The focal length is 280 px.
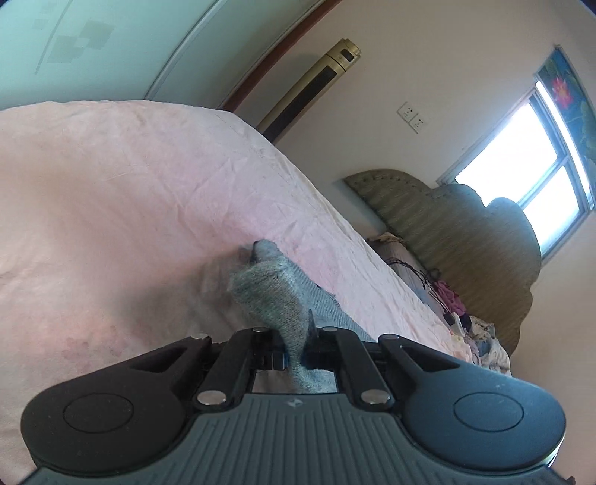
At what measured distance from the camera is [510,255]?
4.647 feet

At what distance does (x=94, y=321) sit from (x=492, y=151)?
1857 millimetres

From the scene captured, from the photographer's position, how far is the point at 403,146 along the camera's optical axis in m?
1.340

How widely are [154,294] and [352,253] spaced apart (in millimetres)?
487

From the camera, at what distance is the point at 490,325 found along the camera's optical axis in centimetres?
151.6

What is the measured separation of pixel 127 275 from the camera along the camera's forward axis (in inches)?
7.26

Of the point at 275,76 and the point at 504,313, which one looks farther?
the point at 504,313

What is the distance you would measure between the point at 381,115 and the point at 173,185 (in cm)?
131.7

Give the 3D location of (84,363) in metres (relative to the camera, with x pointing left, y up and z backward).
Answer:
(0.123, -0.068, -0.120)

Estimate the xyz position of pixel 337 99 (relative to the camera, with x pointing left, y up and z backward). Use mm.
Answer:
(-231, 776, -1289)

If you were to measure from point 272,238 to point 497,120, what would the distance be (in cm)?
163.5

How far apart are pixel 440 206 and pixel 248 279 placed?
1534 mm

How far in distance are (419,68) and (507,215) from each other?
1011 millimetres

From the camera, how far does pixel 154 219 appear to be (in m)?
0.243

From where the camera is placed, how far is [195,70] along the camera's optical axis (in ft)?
2.709

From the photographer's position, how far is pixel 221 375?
0.070 meters

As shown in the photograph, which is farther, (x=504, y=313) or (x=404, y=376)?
(x=504, y=313)

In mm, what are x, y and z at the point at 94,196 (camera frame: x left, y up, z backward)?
(176, 47, -200)

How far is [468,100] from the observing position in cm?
117.2

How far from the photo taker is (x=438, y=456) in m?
0.037

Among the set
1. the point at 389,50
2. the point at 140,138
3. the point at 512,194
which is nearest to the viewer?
the point at 140,138

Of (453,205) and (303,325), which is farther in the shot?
(453,205)

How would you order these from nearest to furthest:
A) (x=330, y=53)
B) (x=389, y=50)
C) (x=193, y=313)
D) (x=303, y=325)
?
(x=303, y=325), (x=193, y=313), (x=330, y=53), (x=389, y=50)
